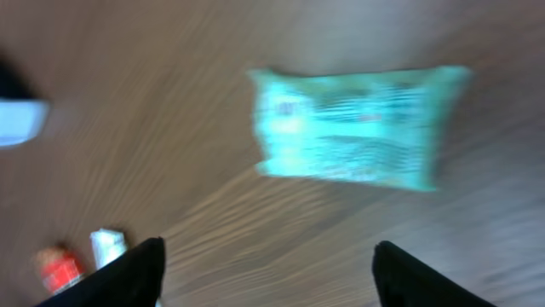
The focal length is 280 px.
Comparing point (156, 126) and point (498, 227), the smaller distance from the camera belongs to point (498, 227).
In this image, the depth of point (230, 124) is roughly 25 centimeters.
The distance between the camera and point (103, 142) comes out to 33 centimeters.
The distance from point (230, 124) to point (91, 61) is 18 centimeters.
